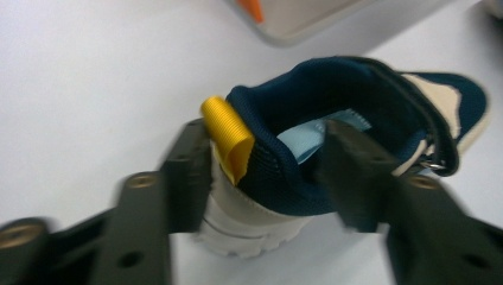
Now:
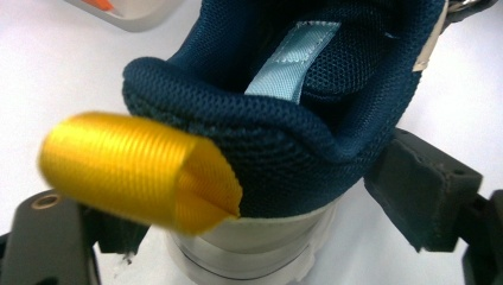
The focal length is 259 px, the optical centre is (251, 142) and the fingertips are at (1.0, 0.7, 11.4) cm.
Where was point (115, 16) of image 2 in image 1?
[260, 29]
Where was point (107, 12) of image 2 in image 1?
[257, 24]
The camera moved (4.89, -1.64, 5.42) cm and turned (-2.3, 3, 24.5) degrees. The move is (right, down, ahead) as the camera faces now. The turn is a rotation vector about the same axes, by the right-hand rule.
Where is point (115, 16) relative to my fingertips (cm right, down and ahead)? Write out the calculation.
Match in image 1: (260, 29)
Lens distortion: small
With the camera's turn undone = (260, 29) rotated by (2.3, -3, -24.5) degrees = (196, 26)
Disparity in x = 196 − 115 = 81 px
Pixels from centre = 196 − 251 = -55 px
Depth = (focal length × move right − pixels from centre × move ahead) / disparity = (259 × 4.89 − (-55) × 5.42) / 81 = (1266.51 − (-298.1)) / 81 = 1564.61 / 81 = 19.3 cm
Right of the camera ≈ -10.2 cm
Down from the camera ≈ -9.6 cm
From the fingertips = (right, down, depth) − fingertips = (-10.2, -9.6, 19.3) − (1.0, 0.7, 11.4) = (-11.2, -10.3, 7.9) cm
Would the fingertips close on that exact spot? no
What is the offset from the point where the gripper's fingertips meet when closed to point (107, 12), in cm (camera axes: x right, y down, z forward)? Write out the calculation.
Match in image 1: (257, 24)
Lens distortion: small
With the camera's turn undone = (257, 24) rotated by (2.3, -3, -24.5) degrees = (191, 22)
Disparity in x = 191 − 107 = 84 px
Pixels from centre = 191 − 251 = -60 px
Depth = (focal length × move right − pixels from centre × move ahead) / disparity = (259 × 4.89 − (-60) × 5.42) / 84 = (1266.51 − (-325.2)) / 84 = 1591.71 / 84 = 18.9 cm
Right of the camera ≈ -10.6 cm
Down from the camera ≈ -9.6 cm
From the fingertips = (right, down, depth) − fingertips = (-10.6, -9.6, 18.9) − (1.0, 0.7, 11.4) = (-11.6, -10.3, 7.5) cm
Would the fingertips close on that exact spot? no
